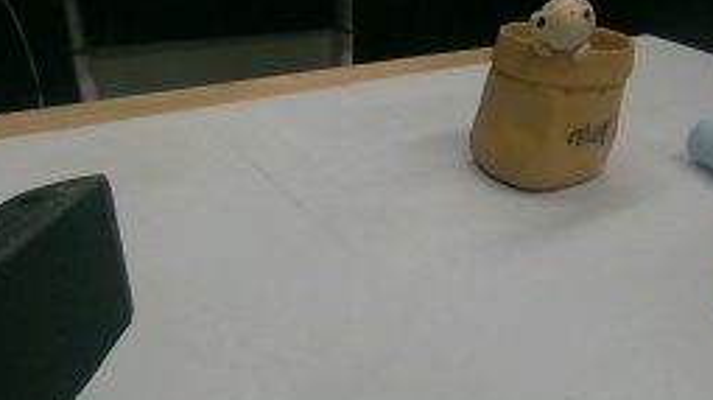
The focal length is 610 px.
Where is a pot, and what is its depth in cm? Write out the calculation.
Pixel: (552, 110)
Endpoints: (490, 71), (619, 106)
Size in the image = √((619 − 490)² + (106 − 71)²) = 134 px
Actual size ≈ 7.3 cm
Depth = focal length × actual size ÷ size in the image = 610 × 7.3 ÷ 134 = 33.2 cm
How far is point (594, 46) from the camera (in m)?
0.353
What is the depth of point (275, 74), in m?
1.851
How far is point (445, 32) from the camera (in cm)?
217.2
